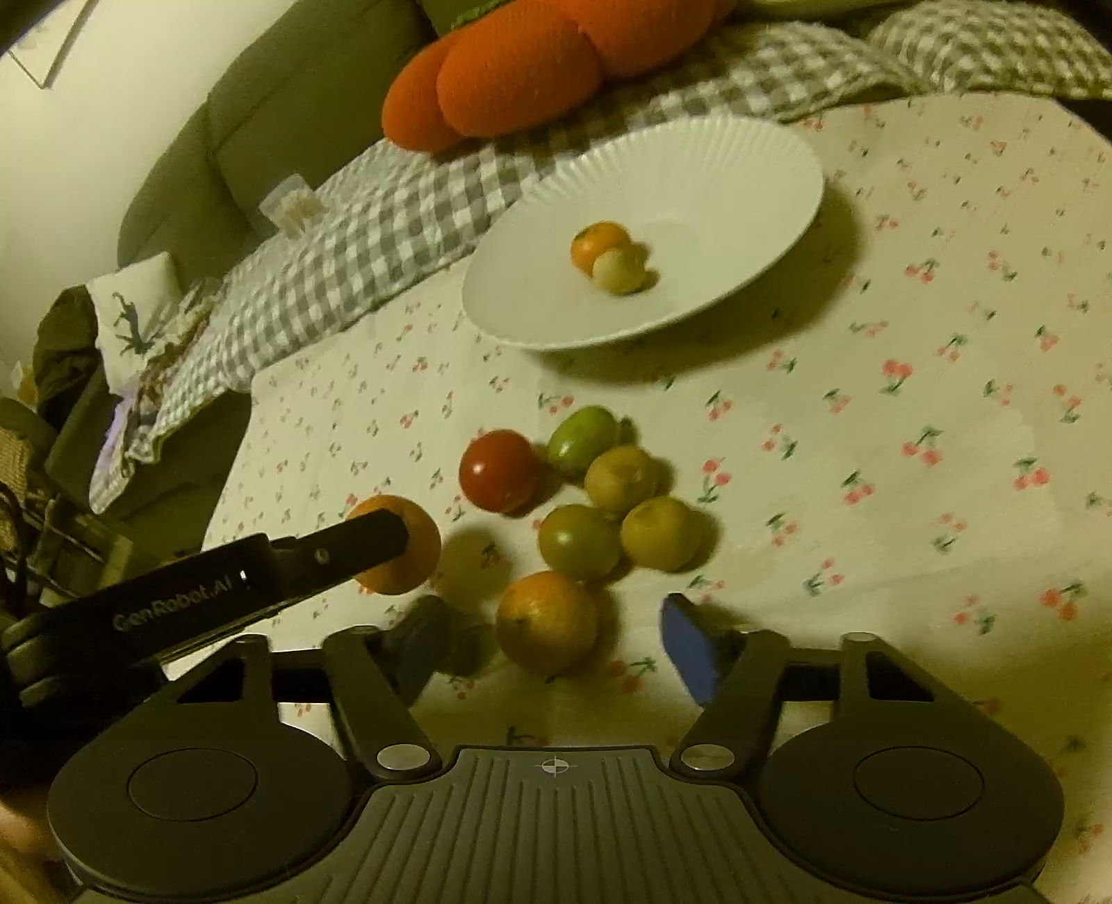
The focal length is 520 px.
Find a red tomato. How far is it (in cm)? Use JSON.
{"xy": [500, 466], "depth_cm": 21.6}
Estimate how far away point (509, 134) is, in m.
0.364
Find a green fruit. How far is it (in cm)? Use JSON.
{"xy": [589, 431], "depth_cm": 21.0}
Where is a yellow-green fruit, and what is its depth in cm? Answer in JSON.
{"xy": [623, 475], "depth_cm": 19.1}
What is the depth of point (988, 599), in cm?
11.5
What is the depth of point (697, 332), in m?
0.229
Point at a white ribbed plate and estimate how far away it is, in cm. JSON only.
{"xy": [720, 196], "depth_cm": 25.8}
